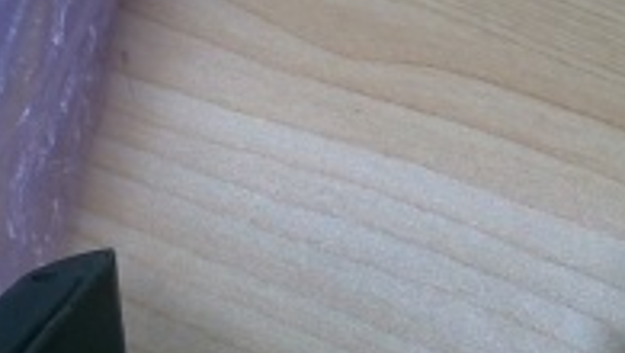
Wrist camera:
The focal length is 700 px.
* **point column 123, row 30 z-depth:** 0.140 metres.
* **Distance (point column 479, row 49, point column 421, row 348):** 0.062 metres.
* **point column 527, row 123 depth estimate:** 0.125 metres.
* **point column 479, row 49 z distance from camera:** 0.135 metres.
